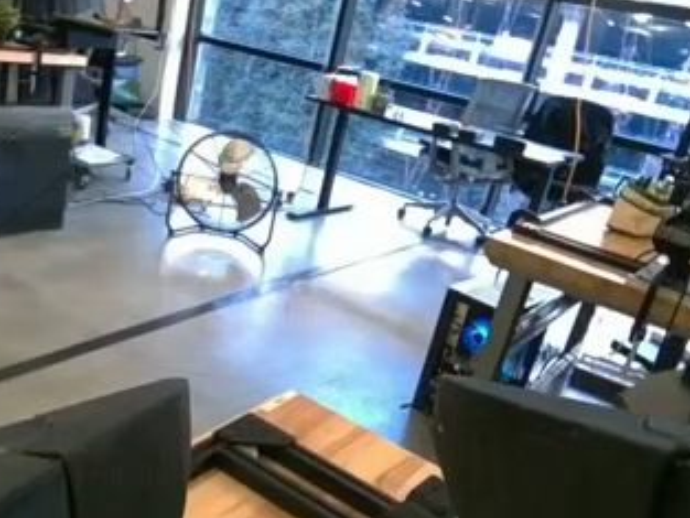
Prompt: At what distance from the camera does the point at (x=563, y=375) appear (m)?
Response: 2.738

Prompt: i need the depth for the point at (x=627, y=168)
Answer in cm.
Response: 437.2

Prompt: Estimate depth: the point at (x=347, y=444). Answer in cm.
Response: 75.2

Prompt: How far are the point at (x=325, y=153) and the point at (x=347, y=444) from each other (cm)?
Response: 438.3

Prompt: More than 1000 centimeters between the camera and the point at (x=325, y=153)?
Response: nope

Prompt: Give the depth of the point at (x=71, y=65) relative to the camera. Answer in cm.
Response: 346.0

